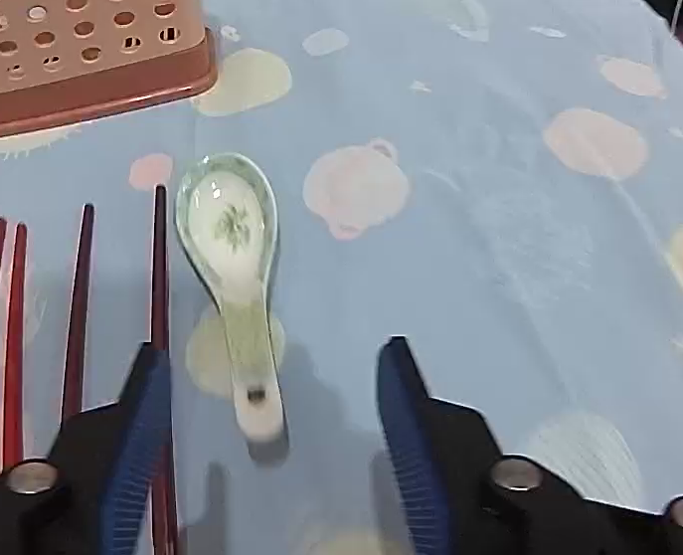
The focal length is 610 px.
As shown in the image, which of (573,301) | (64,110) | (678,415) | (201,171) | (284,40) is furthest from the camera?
(284,40)

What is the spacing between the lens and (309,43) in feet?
0.998

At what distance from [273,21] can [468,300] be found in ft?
0.659

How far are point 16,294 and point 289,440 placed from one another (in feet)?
0.392

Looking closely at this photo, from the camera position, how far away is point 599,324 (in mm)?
204

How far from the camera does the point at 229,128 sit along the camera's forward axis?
26.4cm

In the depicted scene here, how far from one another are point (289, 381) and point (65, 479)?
4.72 inches

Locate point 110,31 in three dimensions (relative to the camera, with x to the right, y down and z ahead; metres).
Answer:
(-0.103, -0.110, 0.247)

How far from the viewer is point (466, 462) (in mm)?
88

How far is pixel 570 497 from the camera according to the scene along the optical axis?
3.06 inches

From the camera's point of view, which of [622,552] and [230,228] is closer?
[622,552]

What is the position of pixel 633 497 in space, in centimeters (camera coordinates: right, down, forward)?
(9.2, 7.0, 16.9)

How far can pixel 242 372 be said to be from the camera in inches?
7.67

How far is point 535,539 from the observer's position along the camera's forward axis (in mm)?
70

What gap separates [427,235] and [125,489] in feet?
0.539

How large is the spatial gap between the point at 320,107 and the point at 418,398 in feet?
0.649

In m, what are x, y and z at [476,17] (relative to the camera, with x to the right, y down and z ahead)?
(0.079, -0.144, 0.320)

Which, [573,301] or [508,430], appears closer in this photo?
[508,430]

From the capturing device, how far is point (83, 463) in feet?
0.269

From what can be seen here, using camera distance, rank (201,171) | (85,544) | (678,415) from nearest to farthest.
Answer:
1. (85,544)
2. (678,415)
3. (201,171)

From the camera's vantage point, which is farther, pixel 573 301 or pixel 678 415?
pixel 573 301

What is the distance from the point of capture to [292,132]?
262mm

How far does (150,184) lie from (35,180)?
0.057 meters
